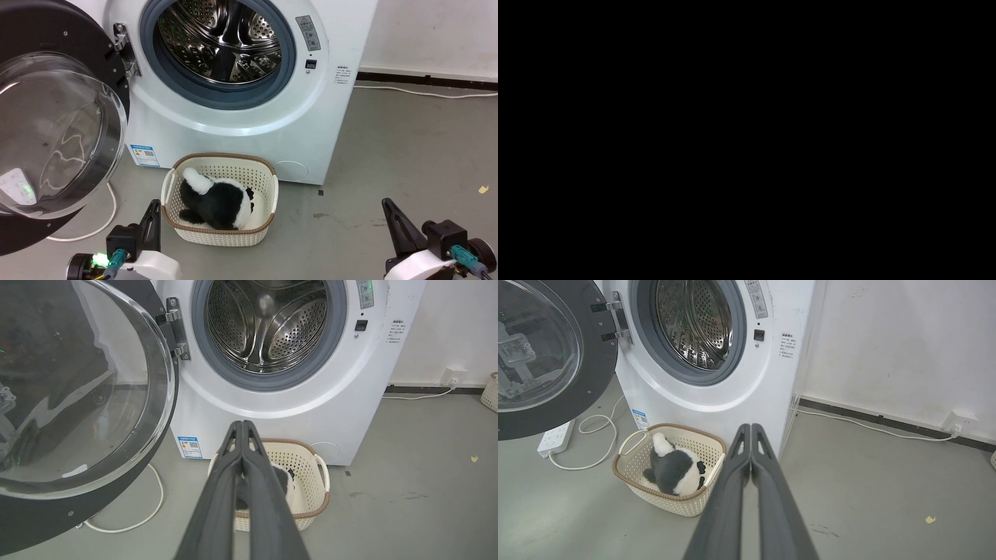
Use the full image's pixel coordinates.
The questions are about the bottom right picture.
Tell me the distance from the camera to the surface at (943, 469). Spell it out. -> Twenty-nine inches
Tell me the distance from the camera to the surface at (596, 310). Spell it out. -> Nineteen inches
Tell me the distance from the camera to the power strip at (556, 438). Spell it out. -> Thirty inches
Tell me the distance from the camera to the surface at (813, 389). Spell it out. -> Thirty-nine inches
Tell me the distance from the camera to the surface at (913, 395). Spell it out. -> Thirty-two inches
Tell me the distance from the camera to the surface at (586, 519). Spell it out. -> Twenty-two inches
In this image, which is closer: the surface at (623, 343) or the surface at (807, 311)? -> The surface at (807, 311)
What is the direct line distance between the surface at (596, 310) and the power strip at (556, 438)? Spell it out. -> Twenty-four inches
